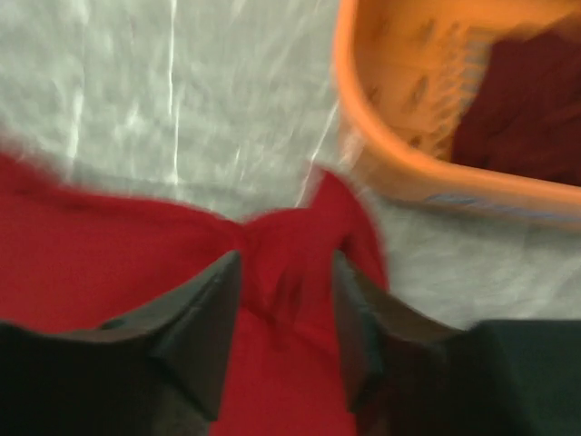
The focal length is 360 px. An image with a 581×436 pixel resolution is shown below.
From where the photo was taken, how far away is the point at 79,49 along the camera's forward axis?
1.333 ft

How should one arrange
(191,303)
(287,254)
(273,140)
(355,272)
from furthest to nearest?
1. (273,140)
2. (287,254)
3. (355,272)
4. (191,303)

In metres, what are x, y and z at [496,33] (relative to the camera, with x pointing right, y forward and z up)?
(0.222, 0.395, 0.205)

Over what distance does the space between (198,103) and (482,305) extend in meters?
0.371

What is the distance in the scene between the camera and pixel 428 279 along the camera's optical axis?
36.5cm

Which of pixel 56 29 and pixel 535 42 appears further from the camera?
pixel 56 29

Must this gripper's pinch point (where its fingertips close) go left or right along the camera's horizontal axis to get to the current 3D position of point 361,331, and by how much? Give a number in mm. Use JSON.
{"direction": "right", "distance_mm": 20}

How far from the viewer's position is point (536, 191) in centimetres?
21.5

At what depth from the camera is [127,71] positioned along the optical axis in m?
0.402

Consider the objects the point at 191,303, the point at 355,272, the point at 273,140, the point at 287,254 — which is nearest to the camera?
the point at 191,303

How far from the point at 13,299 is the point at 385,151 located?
1.233 ft

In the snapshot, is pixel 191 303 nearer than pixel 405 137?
Yes

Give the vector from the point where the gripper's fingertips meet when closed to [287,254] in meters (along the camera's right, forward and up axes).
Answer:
(-0.005, 0.199, -0.019)

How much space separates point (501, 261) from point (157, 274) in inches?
13.77

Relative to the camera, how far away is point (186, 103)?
1.299 feet

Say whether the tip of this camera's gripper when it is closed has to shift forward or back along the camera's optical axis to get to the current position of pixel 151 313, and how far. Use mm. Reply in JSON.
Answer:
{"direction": "back", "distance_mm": 66}

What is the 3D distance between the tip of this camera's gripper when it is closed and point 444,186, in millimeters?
142

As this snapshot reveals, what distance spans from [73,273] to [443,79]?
1.424 feet

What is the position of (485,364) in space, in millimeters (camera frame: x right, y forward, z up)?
(18, 34, -14)

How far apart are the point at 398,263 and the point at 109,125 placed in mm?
345

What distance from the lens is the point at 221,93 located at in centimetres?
39.8

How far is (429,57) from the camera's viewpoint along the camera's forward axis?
39.3 centimetres

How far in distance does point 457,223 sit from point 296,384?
0.752 feet

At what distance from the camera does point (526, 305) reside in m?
0.361

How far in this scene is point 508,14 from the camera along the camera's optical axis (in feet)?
1.292

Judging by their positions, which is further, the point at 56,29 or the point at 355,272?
the point at 56,29

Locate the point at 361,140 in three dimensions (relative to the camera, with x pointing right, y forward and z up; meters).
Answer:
(0.040, 0.224, 0.048)
